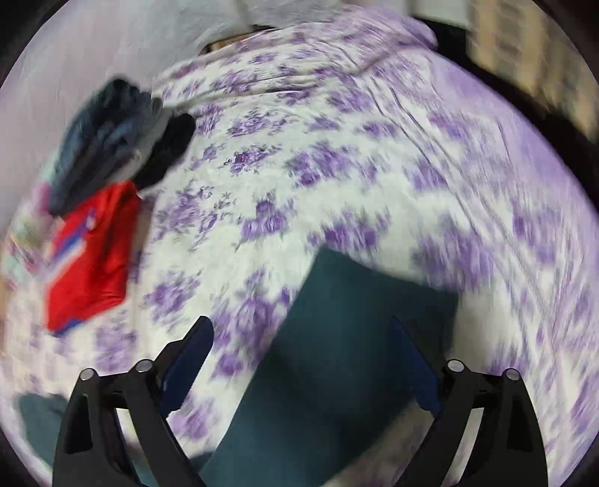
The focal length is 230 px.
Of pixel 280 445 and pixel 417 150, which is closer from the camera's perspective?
pixel 280 445

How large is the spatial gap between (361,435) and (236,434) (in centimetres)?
7.6

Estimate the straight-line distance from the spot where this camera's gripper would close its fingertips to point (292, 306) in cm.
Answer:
1.9

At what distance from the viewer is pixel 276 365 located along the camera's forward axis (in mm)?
129

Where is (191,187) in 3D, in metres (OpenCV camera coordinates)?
(-0.126, -0.078, 0.237)

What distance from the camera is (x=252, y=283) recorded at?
0.162 m

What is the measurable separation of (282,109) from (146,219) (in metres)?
0.246

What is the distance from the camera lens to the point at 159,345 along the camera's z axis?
0.150 metres

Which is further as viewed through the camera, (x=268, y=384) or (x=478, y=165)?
(x=478, y=165)

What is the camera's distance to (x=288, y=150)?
23.6 centimetres

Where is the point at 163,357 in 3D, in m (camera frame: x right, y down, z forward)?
(-0.054, 0.040, 0.072)

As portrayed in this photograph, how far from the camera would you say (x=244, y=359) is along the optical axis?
135mm

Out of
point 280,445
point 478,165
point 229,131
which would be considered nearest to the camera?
point 280,445

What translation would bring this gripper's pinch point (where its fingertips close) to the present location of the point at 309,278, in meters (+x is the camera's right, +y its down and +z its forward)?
(0.005, -0.021, 0.024)

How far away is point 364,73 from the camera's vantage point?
311 mm

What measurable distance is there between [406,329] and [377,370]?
39mm

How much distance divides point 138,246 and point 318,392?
0.776 ft

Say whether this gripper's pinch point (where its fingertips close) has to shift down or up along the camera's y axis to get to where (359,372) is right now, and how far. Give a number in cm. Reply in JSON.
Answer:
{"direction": "down", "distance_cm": 3.0}

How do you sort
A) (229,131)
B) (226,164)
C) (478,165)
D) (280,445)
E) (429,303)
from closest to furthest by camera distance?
(280,445) → (429,303) → (478,165) → (226,164) → (229,131)

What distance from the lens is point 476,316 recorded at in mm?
112

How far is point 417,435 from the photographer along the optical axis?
0.088 meters

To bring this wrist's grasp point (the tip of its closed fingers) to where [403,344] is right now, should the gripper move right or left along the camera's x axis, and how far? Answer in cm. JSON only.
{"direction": "right", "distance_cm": 4.5}

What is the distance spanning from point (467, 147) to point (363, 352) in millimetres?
251

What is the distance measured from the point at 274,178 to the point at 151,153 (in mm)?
216

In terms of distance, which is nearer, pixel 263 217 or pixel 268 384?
pixel 268 384

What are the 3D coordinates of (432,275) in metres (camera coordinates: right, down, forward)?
(0.088, 0.014, 0.135)

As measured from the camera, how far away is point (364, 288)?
141 millimetres
